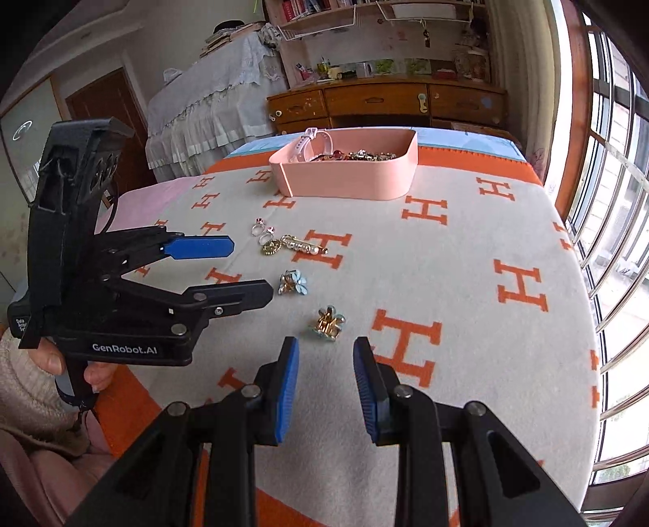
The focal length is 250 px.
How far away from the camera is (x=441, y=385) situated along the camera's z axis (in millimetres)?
123

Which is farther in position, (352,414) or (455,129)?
(455,129)

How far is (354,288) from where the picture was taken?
0.184 m

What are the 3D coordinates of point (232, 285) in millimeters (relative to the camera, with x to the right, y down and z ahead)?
(-53, 3, 134)

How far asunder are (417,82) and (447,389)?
1112 mm

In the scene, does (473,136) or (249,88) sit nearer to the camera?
(473,136)

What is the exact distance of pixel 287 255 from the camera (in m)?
0.226

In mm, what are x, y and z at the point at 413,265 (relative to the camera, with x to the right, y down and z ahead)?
(69, -11, 186)

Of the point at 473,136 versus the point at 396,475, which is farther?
the point at 473,136

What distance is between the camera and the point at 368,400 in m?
0.082

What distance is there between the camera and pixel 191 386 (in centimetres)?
15.5

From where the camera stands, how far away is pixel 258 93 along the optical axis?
1105 mm

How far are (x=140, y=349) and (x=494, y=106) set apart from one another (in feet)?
3.924

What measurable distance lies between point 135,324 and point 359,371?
10.4cm

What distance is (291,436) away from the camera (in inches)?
4.81

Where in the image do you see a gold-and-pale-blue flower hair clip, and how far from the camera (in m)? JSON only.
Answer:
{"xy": [326, 322], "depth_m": 0.154}

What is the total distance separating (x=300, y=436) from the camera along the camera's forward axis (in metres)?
0.122

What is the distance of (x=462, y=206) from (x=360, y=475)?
24.9cm
